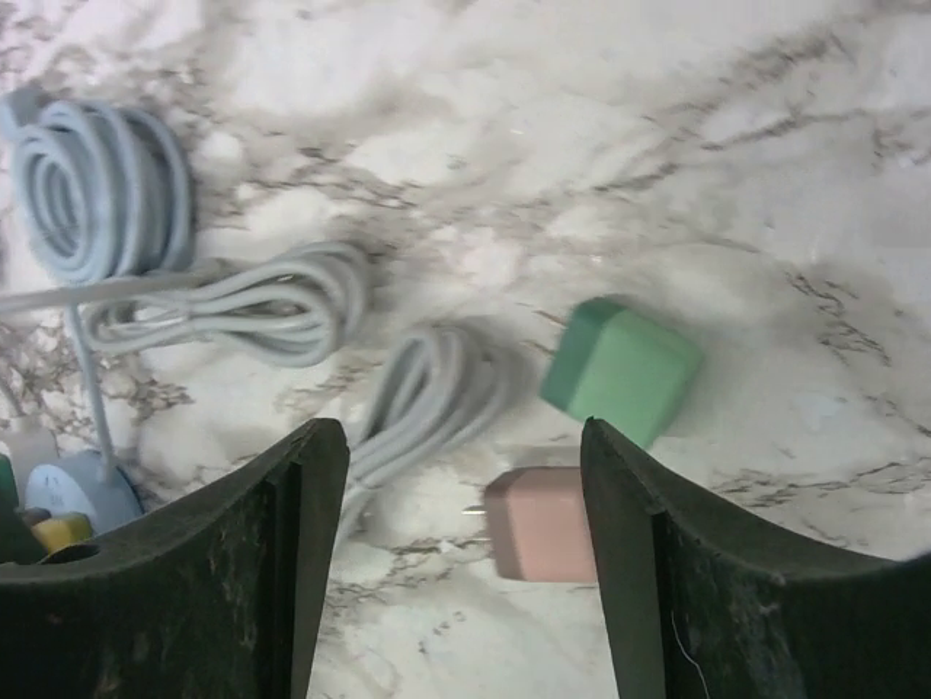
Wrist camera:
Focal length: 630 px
> Which way would you flick the green plug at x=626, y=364, left or right from the camera's view, to shrink its gap to the round blue socket?
Left.
> If depth is the z coordinate along the optical axis, pointing away from the lens, is the depth of the green plug lower than that of the round blue socket?
Yes.
> Once the picture is rotated 180 degrees, which would have the larger top-origin y pixel value, the green plug or the round blue socket?
The green plug.
> Suppose we store range-from-camera for the round blue socket and the green plug. Which gets the maximum of the two ranges, the green plug or the round blue socket?
The round blue socket.
> After trading the spots of the round blue socket and the green plug, which way would the round blue socket have moved in the picture, left or right?
Right.
> Cutting away the image from the top down, is the round blue socket gone before the green plug?
No.
